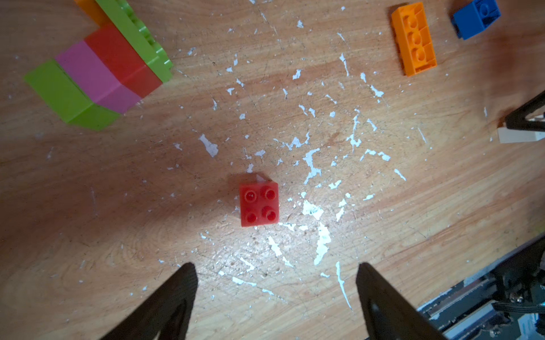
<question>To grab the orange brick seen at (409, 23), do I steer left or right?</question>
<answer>Right.</answer>
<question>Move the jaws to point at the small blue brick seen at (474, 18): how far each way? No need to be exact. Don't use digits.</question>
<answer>Right by twenty-two centimetres, up by thirteen centimetres.</answer>
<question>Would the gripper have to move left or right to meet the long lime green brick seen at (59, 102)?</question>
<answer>Left.</answer>
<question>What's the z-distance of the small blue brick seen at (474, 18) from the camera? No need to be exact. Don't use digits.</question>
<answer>Twenty-one centimetres.</answer>
